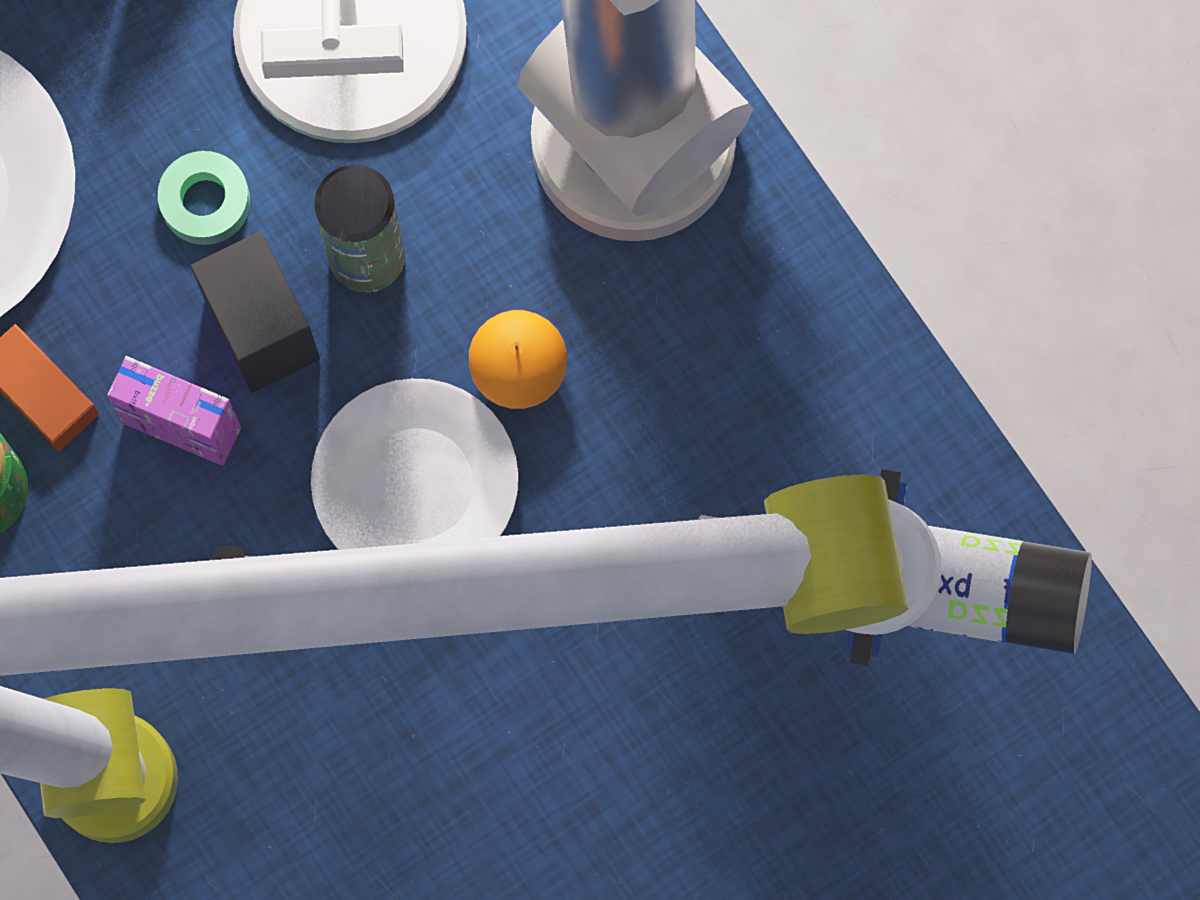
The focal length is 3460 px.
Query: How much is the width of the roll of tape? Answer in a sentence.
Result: To grasp the roll of tape, the gripper must open about 0.2 feet.
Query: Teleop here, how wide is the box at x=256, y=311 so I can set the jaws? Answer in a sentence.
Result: The physical width of the box at x=256, y=311 comes out to 0.2 feet.
